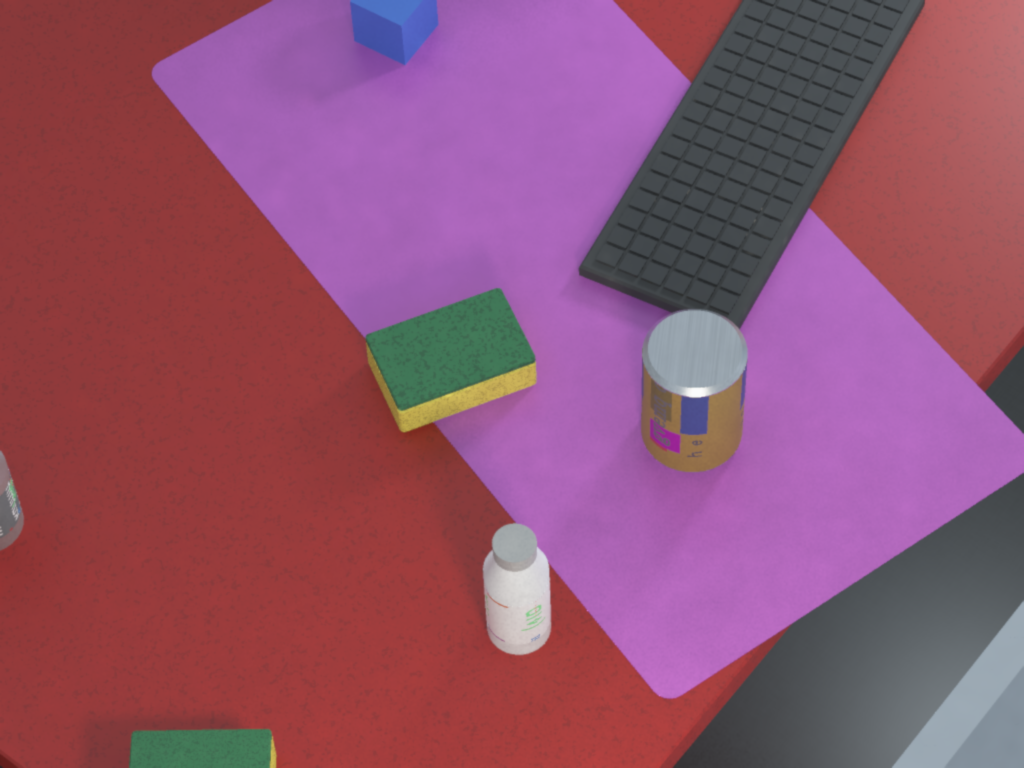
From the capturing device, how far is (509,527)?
79.76 inches

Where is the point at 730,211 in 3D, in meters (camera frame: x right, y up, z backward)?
(0.166, 0.131, -2.287)

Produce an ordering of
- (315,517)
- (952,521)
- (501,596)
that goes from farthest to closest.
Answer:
(952,521) → (315,517) → (501,596)

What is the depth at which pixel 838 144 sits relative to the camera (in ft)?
7.621

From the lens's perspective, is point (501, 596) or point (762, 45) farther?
point (762, 45)

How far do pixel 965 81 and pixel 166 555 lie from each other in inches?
29.00

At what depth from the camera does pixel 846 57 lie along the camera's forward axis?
236.5 cm

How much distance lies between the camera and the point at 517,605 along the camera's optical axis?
2.046 m

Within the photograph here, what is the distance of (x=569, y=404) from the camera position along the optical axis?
221.6 cm

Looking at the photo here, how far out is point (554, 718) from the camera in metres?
2.077

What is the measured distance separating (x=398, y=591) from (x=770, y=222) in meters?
0.412

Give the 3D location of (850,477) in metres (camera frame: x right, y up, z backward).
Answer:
(0.245, -0.068, -2.176)

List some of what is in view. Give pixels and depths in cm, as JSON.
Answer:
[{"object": "bottle", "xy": [517, 591], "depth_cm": 203.4}, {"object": "cube", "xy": [393, 25], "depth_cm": 236.0}]

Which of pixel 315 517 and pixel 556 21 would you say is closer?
pixel 315 517

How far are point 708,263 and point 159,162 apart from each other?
44.0cm

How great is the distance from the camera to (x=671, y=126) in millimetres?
2337

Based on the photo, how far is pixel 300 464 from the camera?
7.203 ft

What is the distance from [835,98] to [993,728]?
917 mm
